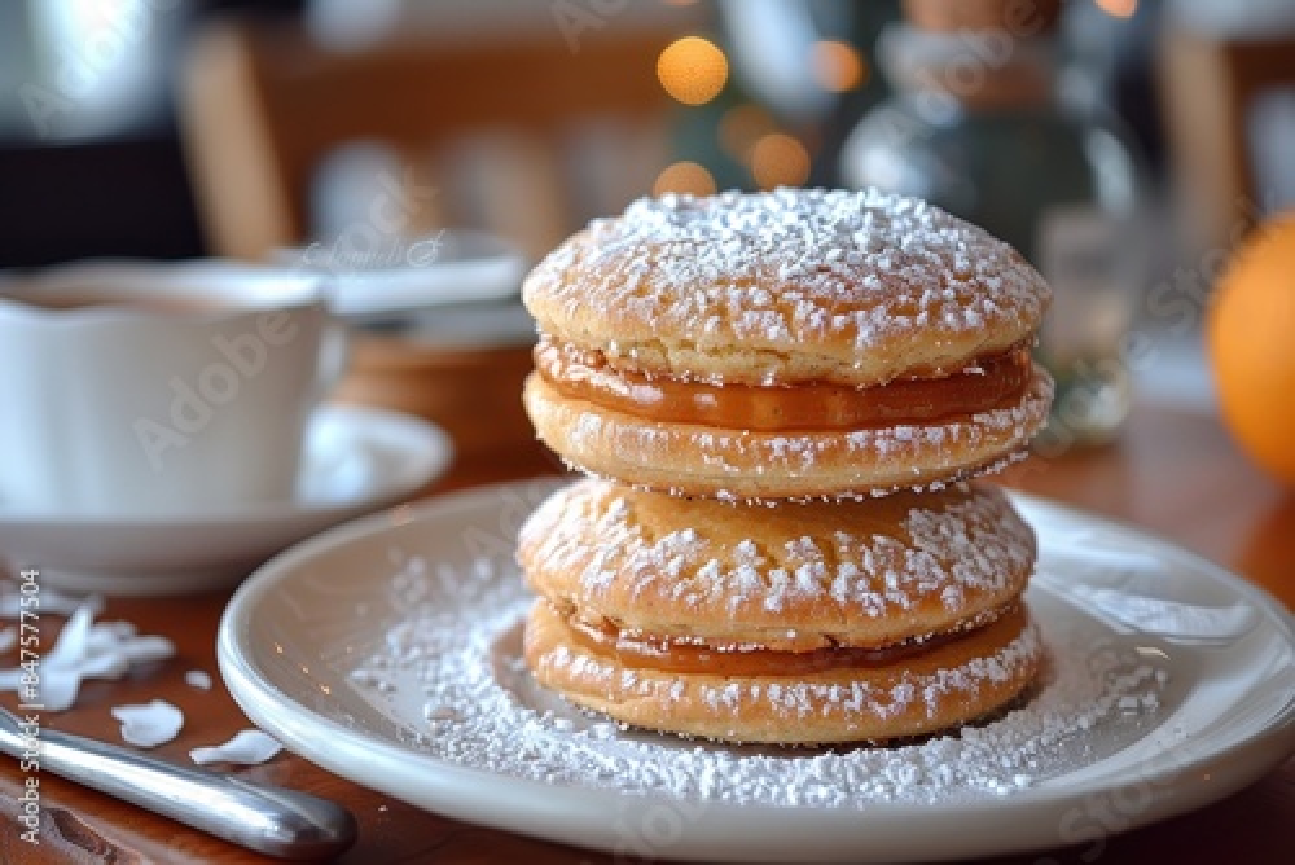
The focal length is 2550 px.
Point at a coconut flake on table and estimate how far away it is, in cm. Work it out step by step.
Pixel: (239, 749)
Opposite edges: (190, 757), (281, 744)
Span in the image = sqrt((281 - 190)^2 + (757 - 744)^2) = 92 px
Physical span: about 1.2 cm
Distance = focal length * physical span / span in the image = 2550 * 1.2 / 92 = 33.3 cm
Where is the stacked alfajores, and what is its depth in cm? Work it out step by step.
Pixel: (783, 470)
Opposite edges: (783, 190), (783, 739)
Span in the image = 739 - 190 = 549 px
Physical span: about 7.3 cm
Distance = focal length * physical span / span in the image = 2550 * 7.3 / 549 = 33.9 cm
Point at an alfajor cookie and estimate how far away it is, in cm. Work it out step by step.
Pixel: (788, 345)
Opposite edges: (540, 345), (1026, 345)
Span in the image = 1026 - 540 = 486 px
Physical span: about 6.5 cm
Distance = focal length * physical span / span in the image = 2550 * 6.5 / 486 = 34.1 cm
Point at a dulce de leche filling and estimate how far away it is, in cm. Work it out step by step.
Pixel: (788, 402)
Opposite edges: (540, 371), (1016, 397)
Span in the image = sqrt((1016 - 540)^2 + (397 - 371)^2) = 477 px
Physical span: about 6.3 cm
Distance = focal length * physical span / span in the image = 2550 * 6.3 / 477 = 33.7 cm
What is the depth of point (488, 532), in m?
0.424
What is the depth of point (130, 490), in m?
0.434
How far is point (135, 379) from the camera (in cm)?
42.6
